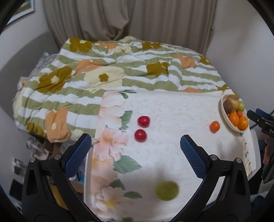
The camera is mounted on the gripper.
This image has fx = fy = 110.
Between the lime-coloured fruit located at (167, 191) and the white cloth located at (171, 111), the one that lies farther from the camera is the white cloth.
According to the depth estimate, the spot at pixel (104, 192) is 7.2 in from the camera.
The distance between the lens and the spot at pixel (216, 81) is 28.9 in.
